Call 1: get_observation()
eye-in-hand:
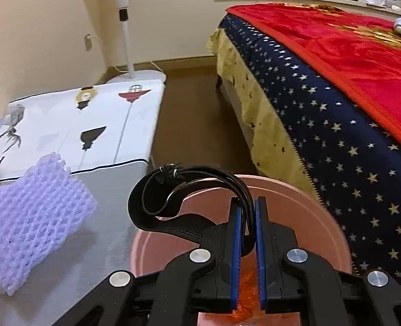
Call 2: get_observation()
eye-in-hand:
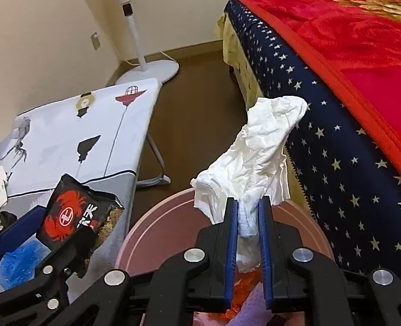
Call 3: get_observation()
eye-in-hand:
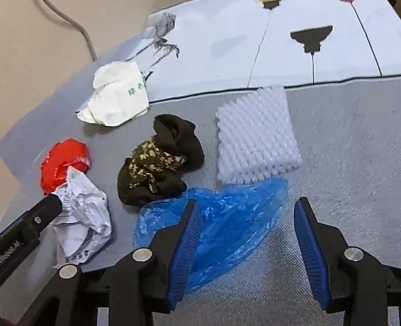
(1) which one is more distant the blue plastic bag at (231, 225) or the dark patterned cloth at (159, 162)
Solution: Farther: the dark patterned cloth
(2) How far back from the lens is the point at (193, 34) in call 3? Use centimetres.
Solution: That's 40.2 centimetres.
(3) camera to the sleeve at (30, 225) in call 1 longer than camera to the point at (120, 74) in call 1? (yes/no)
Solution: no
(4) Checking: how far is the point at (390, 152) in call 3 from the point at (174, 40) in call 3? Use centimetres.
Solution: ~38.8 centimetres
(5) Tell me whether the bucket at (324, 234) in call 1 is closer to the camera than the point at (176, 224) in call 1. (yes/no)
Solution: no
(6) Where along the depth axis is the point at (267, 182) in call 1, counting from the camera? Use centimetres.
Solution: Maybe 34.9 centimetres.
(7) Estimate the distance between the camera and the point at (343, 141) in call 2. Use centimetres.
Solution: The point at (343, 141) in call 2 sits about 19.5 centimetres away.
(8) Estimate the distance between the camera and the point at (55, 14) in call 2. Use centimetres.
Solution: Its depth is about 84.2 centimetres.
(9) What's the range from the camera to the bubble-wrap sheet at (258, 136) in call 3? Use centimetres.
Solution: About 18.9 centimetres from the camera.
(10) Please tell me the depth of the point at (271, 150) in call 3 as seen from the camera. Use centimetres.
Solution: I'd estimate 17.6 centimetres.
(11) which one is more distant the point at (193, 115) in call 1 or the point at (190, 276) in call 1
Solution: I'd go with the point at (193, 115) in call 1.
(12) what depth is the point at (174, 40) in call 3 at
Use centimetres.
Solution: Maybe 41.7 centimetres.
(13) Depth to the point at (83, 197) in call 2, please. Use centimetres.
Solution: Close to 19.5 centimetres.
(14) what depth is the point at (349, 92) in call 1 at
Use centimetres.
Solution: It's about 26.3 centimetres away.
